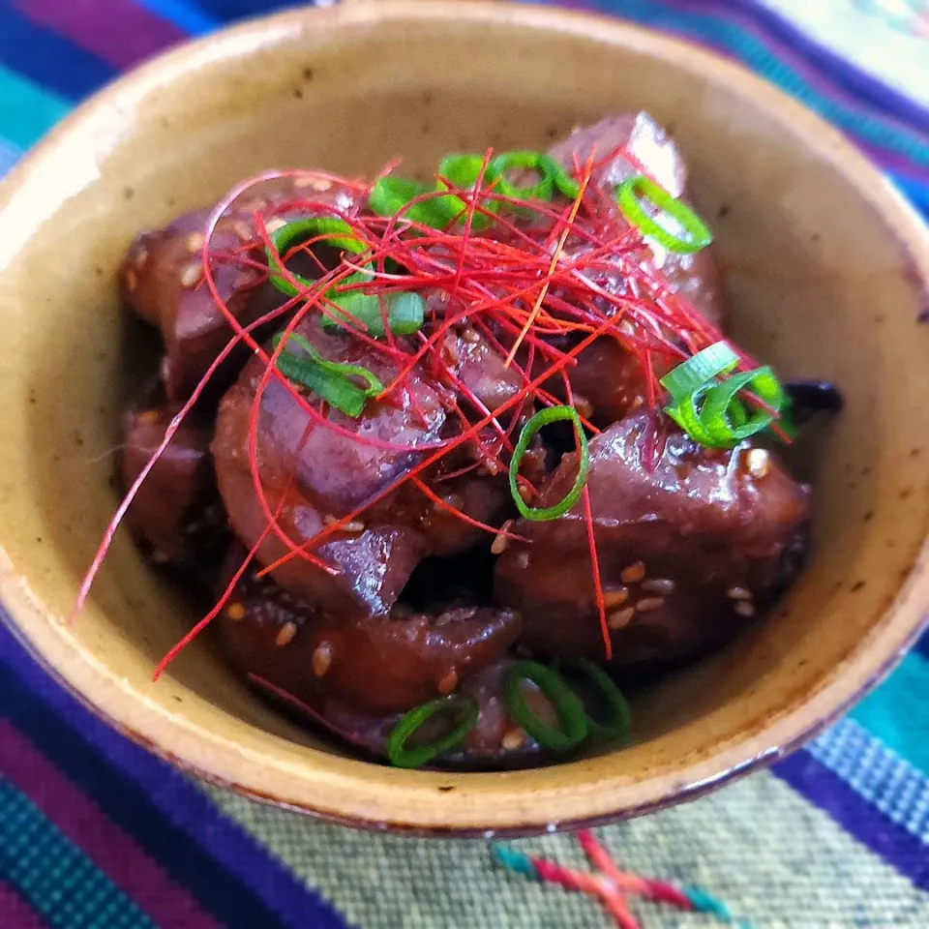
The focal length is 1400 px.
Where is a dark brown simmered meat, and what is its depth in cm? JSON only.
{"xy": [657, 546], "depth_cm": 14.8}
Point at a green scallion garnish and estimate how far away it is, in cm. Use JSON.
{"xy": [720, 398], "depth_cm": 14.7}
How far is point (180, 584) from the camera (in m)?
0.159
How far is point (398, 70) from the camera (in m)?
0.175
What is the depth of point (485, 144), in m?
0.182
